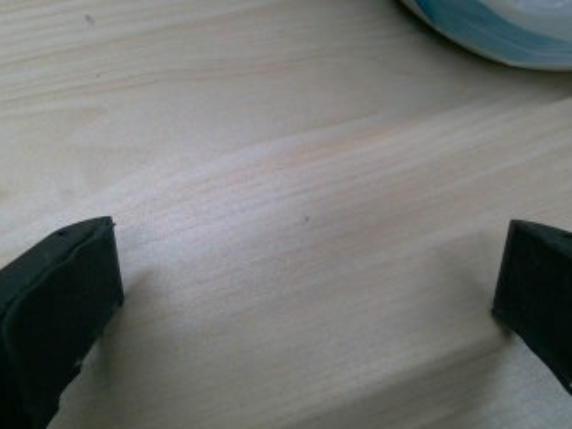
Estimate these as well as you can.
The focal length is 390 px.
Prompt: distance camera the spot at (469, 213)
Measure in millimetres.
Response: 115 mm or so.

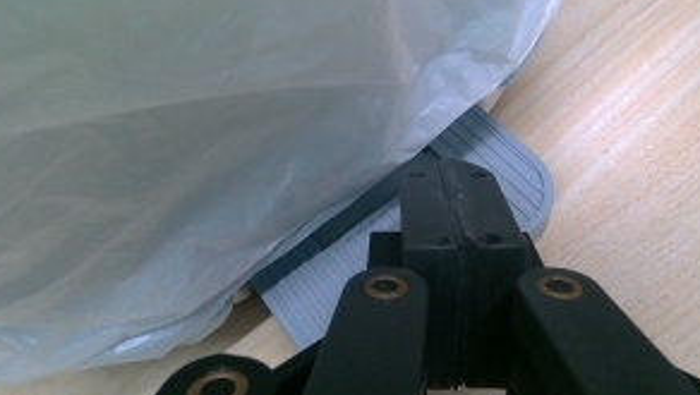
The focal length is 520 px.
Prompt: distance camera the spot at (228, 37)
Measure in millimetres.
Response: 60 mm or so.

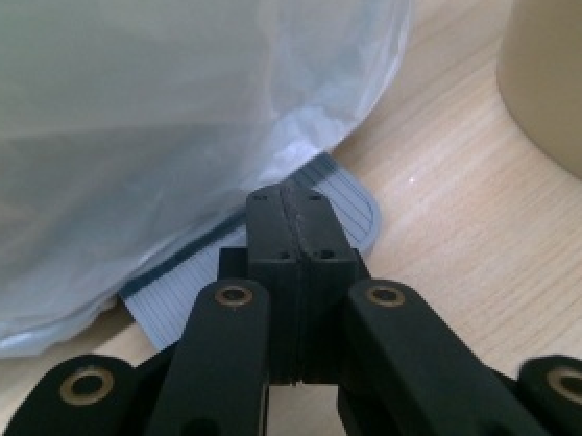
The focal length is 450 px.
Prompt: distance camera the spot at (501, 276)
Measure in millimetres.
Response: 128 mm or so.

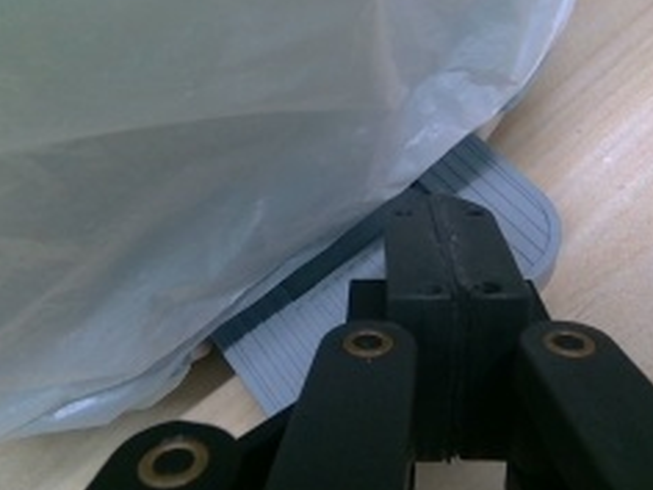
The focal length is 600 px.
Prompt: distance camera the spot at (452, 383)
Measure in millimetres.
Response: 76 mm or so.

